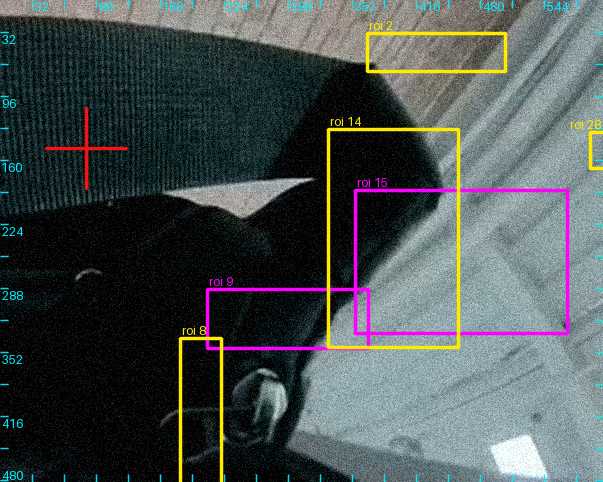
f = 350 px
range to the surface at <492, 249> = 5.4 ft
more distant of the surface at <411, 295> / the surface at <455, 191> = the surface at <411, 295>
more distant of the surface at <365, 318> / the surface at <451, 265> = the surface at <365, 318>
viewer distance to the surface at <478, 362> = 6.0 ft
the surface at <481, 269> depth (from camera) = 5.9 ft
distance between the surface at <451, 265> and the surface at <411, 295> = 0.8 ft
